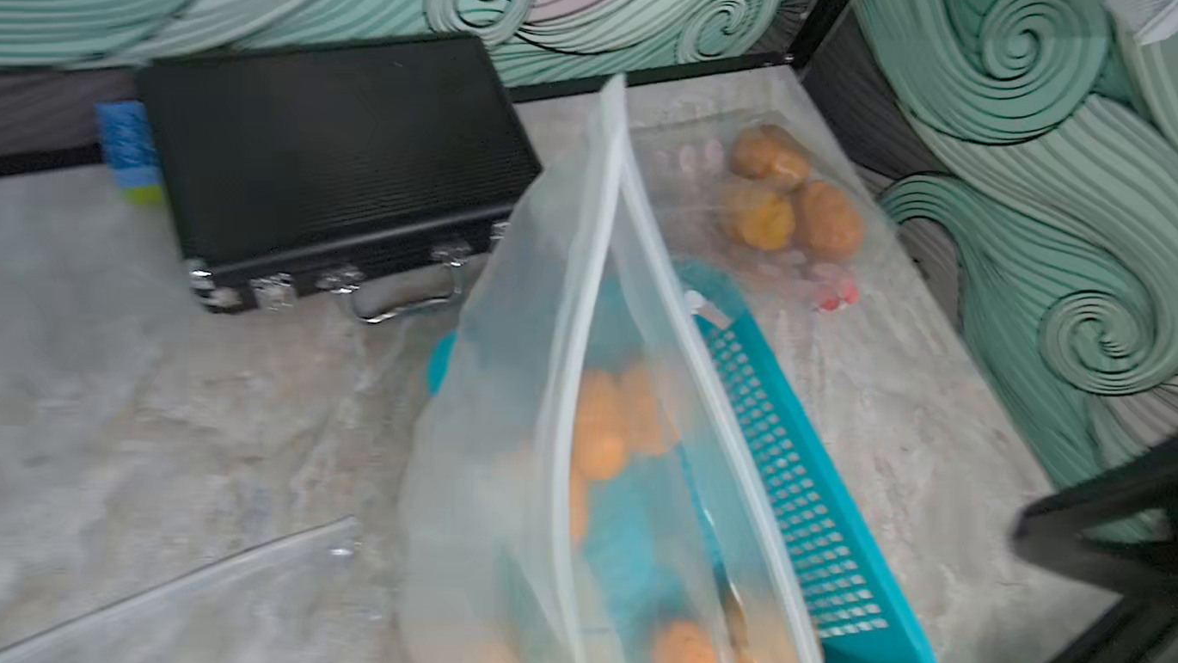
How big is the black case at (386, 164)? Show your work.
True span ≈ 29.2 cm
Endpoints: (167, 189), (531, 149)
Span in the image = √((531 - 167)² + (189 - 149)²) = 366 px
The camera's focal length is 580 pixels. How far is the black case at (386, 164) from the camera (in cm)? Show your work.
Distance = focal length × true span / span in the image = 580 × 29.2 / 366 = 46.3 cm
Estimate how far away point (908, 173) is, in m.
0.73
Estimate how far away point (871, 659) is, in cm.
43.5
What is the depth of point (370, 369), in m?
0.49
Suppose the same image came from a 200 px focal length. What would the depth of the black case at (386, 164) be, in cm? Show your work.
Distance = focal length × true span / span in the image = 200 × 29.2 / 366 = 16.0 cm
